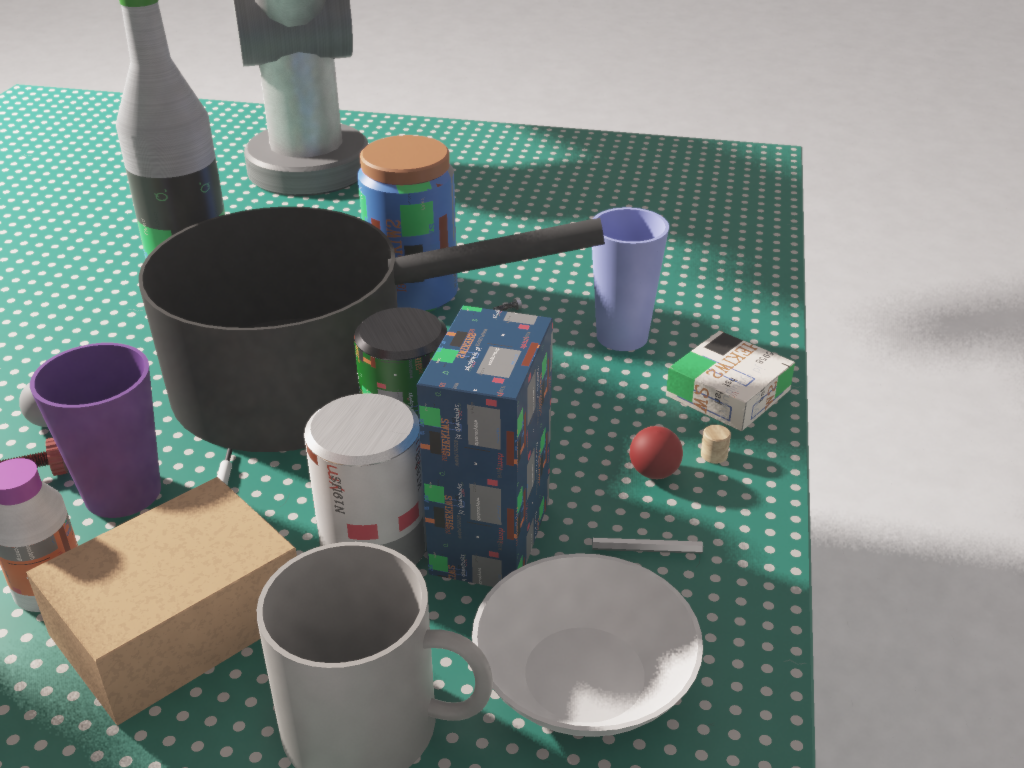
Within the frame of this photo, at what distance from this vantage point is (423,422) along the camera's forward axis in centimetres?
66.2

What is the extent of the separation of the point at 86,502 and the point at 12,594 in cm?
9.1

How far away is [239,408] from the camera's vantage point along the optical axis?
82.3cm

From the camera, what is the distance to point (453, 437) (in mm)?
663

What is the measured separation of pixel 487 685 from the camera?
0.591 m

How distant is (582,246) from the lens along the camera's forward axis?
0.856 metres

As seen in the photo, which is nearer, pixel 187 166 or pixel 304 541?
pixel 304 541

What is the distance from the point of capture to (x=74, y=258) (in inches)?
43.44

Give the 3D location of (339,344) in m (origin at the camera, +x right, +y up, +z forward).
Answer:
(-0.130, 0.030, 0.814)

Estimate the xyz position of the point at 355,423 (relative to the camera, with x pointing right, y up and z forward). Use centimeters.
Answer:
(-10.1, -2.5, 69.7)

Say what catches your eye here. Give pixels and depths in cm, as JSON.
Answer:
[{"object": "pot", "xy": [283, 286], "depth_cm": 98.1}, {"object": "box", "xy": [160, 596], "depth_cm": 64.5}]

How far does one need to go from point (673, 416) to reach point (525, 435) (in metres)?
0.244

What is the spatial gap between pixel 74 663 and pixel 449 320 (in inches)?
18.20

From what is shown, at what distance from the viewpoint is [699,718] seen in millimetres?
643

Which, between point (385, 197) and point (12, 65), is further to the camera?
point (12, 65)

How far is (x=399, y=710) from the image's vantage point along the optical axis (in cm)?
58.4

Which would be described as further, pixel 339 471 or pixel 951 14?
pixel 951 14
